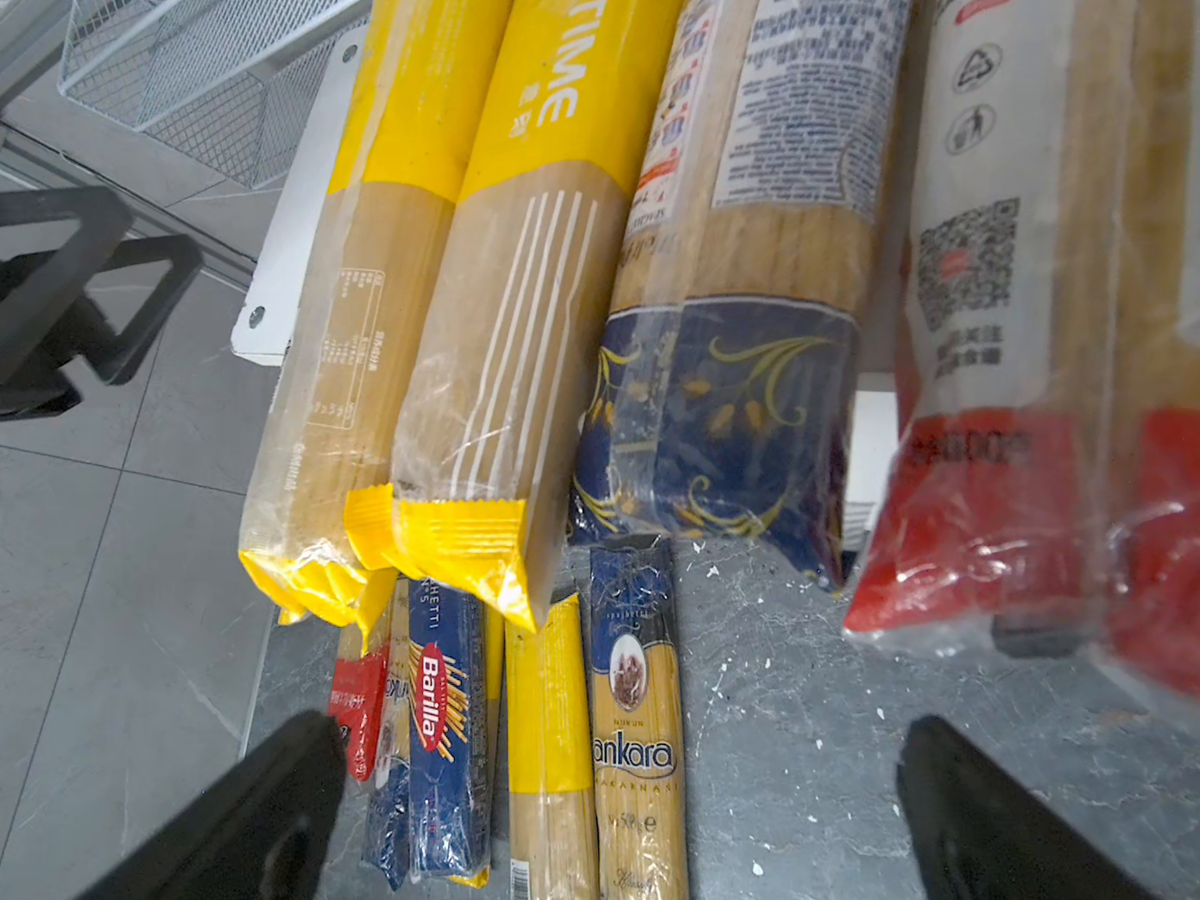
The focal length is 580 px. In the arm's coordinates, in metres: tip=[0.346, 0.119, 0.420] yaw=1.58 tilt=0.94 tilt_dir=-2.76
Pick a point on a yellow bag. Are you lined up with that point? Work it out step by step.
Yellow bag: pixel (546, 159)
Where the gripper would land, going straight down: (859, 672)
Error right in the picture ~ -0.035 m
Error up in the picture ~ 0.146 m
Picture right, in the arm's axes = (cos(yaw), sin(yaw)) = (cos(1.58), sin(1.58)) = (-0.009, 1.000)
Picture up, in the arm's axes = (-sin(yaw), cos(yaw)) = (-1.000, -0.009)
Move = error right * picture right + error up * picture up = -0.035 * (-0.009, 1.000) + 0.146 * (-1.000, -0.009) = (-0.146, -0.036) m
New position = tip + move = (0.346, 0.119) + (-0.146, -0.036) = (0.200, 0.083) m
Distance to move = sqrt((-0.146)**2 + (-0.036)**2) = 0.150 m
Lined up (within 0.02 m)? 0.150 >= 0.02, so no
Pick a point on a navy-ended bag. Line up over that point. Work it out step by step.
Navy-ended bag: pixel (723, 392)
Where the gripper would land, going straight down: (859, 672)
Error right in the picture ~ 0.016 m, after correcting for the viewing angle (in raw pixels, the point is left of the landing spot)
Error up in the picture ~ 0.065 m
Picture right, in the arm's axes = (cos(yaw), sin(yaw)) = (cos(1.58), sin(1.58)) = (-0.009, 1.000)
Picture up, in the arm's axes = (-sin(yaw), cos(yaw)) = (-1.000, -0.009)
Move = error right * picture right + error up * picture up = 0.016 * (-0.009, 1.000) + 0.065 * (-1.000, -0.009) = (-0.065, 0.015) m
New position = tip + move = (0.346, 0.119) + (-0.065, 0.015) = (0.281, 0.134) m
Distance to move = sqrt((-0.065)**2 + 0.015**2) = 0.067 m
Lined up before the move (within 0.02 m)? 0.067 >= 0.02, so no
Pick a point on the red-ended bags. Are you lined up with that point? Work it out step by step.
Red-ended bags: pixel (986, 250)
Where the gripper would land, going straight down: (859, 672)
Error right in the picture ~ 0.072 m
Error up in the picture ~ 0.082 m
Picture right, in the arm's axes = (cos(yaw), sin(yaw)) = (cos(1.58), sin(1.58)) = (-0.009, 1.000)
Picture up, in the arm's axes = (-sin(yaw), cos(yaw)) = (-1.000, -0.009)
Move = error right * picture right + error up * picture up = 0.072 * (-0.009, 1.000) + 0.082 * (-1.000, -0.009) = (-0.083, 0.071) m
New position = tip + move = (0.346, 0.119) + (-0.083, 0.071) = (0.263, 0.190) m
Distance to move = sqrt((-0.083)**2 + 0.071**2) = 0.109 m
Lined up (within 0.02 m)? 0.109 >= 0.02, so no
